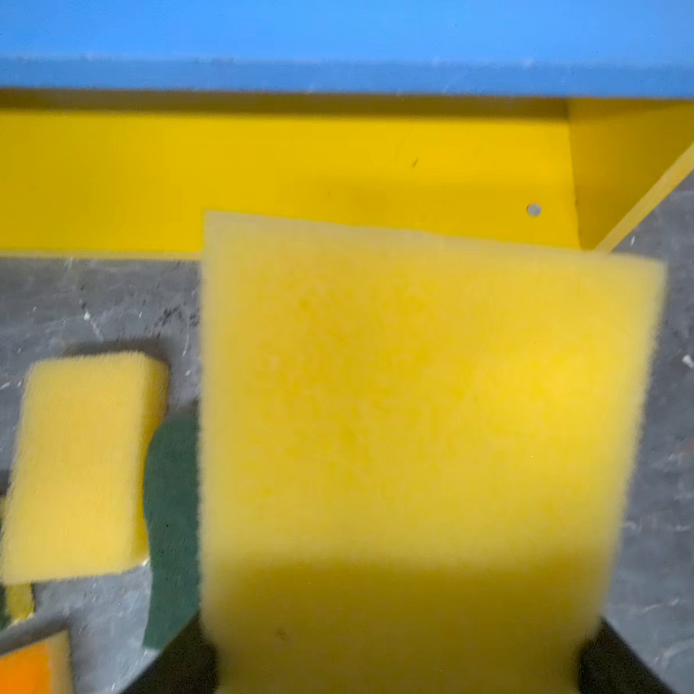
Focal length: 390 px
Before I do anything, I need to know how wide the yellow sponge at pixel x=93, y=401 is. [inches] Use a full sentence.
The width of the yellow sponge at pixel x=93, y=401 is 2.9 inches.

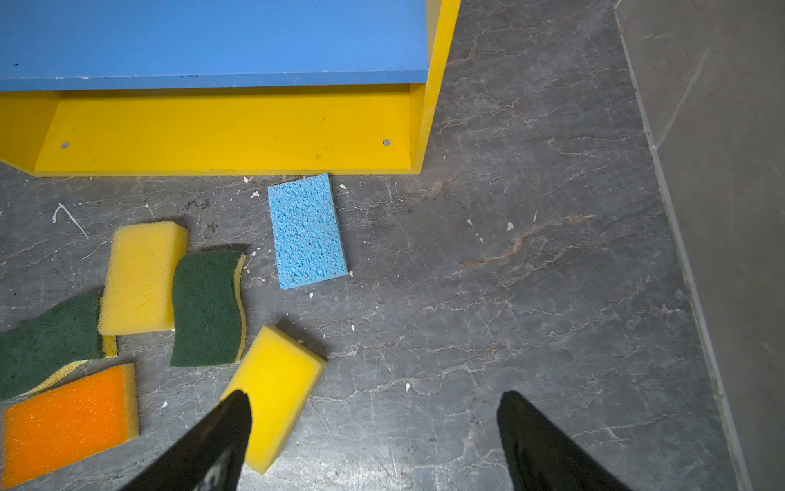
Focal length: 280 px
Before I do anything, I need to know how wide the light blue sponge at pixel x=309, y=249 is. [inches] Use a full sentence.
The width of the light blue sponge at pixel x=309, y=249 is 2.9 inches.

